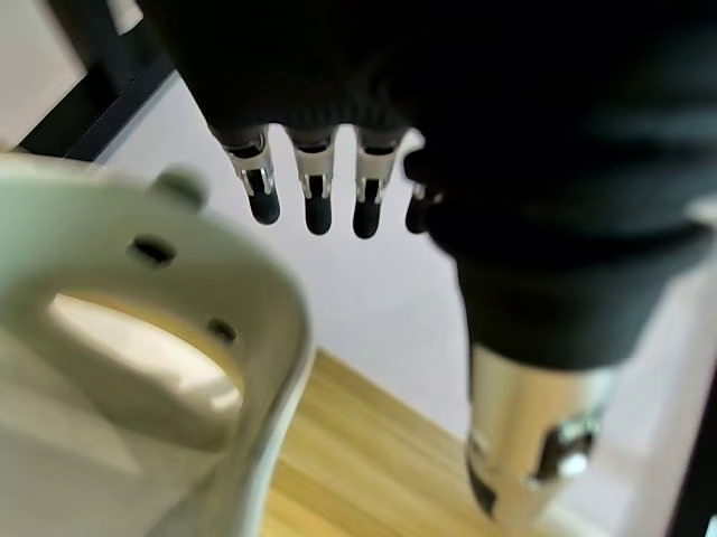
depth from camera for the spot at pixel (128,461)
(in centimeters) approx. 11.0 centimeters
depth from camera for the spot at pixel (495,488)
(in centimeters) approx. 8.0 centimeters
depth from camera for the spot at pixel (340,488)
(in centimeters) approx. 13.3 centimeters
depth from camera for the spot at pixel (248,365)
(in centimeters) approx. 11.4 centimeters
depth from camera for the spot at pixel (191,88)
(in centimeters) approx. 6.9 centimeters
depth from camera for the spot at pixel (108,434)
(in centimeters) approx. 11.2 centimeters
